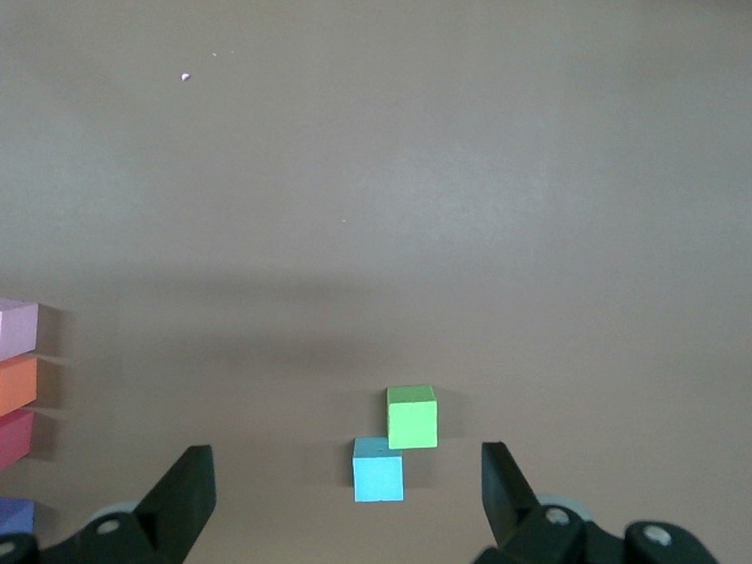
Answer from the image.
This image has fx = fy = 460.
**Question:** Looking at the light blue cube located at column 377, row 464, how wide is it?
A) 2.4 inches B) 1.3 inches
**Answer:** A)

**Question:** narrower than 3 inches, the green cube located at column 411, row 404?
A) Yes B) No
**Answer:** A)

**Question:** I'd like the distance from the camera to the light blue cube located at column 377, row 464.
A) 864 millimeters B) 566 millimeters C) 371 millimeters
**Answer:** B)

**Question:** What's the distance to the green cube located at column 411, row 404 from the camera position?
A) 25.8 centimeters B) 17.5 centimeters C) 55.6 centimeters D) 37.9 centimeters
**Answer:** C)

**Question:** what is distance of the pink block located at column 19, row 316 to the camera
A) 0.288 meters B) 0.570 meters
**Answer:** B)

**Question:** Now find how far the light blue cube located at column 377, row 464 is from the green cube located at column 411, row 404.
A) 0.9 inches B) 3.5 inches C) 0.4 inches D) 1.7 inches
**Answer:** B)

